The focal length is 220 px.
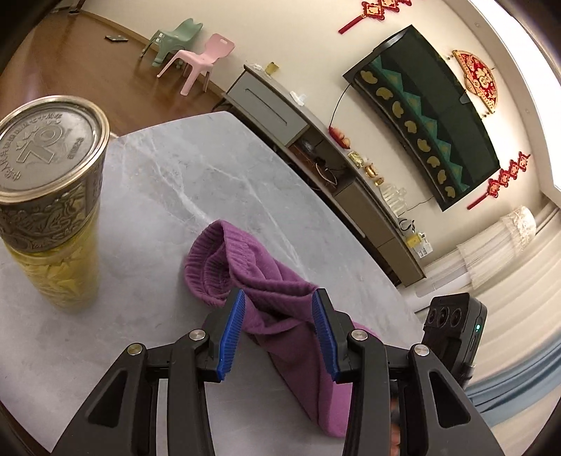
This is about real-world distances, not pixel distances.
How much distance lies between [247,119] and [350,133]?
74.4cm

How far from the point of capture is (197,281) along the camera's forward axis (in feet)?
0.601

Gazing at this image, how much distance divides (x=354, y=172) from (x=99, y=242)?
1.429 m

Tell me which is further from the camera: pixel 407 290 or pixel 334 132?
pixel 407 290

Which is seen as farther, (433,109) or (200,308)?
(433,109)

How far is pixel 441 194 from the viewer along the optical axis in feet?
4.326

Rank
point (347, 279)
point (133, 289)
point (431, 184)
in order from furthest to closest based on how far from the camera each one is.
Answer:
point (431, 184) > point (347, 279) > point (133, 289)

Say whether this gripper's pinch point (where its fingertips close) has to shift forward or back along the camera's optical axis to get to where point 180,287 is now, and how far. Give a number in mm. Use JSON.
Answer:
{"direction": "forward", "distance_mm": 46}

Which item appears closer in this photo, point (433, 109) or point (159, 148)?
point (159, 148)

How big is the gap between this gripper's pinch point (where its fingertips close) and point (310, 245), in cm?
23.8

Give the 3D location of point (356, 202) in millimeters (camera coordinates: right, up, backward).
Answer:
(533, 237, -1379)

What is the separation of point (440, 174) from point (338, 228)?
1.402 metres

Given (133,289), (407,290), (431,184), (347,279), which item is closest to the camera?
(133,289)

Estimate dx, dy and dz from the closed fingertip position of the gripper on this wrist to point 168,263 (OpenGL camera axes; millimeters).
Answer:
(-99, 11, -49)

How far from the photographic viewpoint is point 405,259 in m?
1.500

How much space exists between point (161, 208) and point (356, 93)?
5.075ft

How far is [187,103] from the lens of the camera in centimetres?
113.1

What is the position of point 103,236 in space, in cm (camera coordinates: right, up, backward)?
(-15.1, 0.0, -14.3)

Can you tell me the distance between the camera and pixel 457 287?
137.5 cm

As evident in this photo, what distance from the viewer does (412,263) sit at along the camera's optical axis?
1.503 m

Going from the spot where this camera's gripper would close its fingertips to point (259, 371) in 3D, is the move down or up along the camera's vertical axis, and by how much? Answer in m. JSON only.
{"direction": "down", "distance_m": 0.097}

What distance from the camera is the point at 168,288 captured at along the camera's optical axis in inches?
6.60

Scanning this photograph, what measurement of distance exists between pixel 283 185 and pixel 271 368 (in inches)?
12.51

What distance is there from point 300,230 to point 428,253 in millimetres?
1812

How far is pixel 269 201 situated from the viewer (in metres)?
0.347

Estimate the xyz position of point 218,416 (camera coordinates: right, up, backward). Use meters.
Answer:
(-0.049, -0.150, -0.130)

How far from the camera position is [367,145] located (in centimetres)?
139.7
